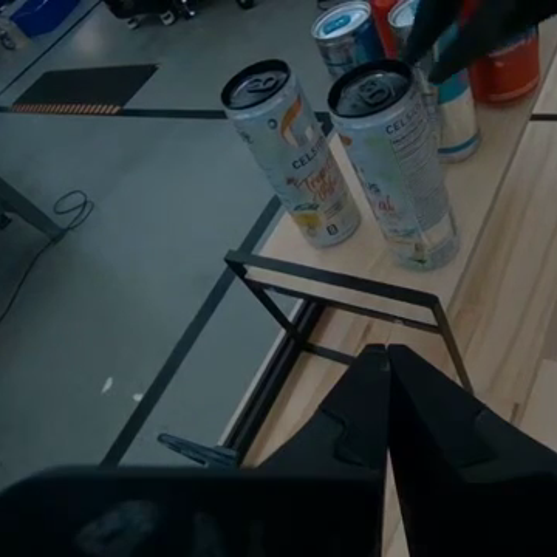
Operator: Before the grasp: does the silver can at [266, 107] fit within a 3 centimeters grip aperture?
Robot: No
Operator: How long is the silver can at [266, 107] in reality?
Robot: 15.6 centimeters, roughly.
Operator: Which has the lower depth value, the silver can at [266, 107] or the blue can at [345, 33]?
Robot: The nearer one is the silver can.
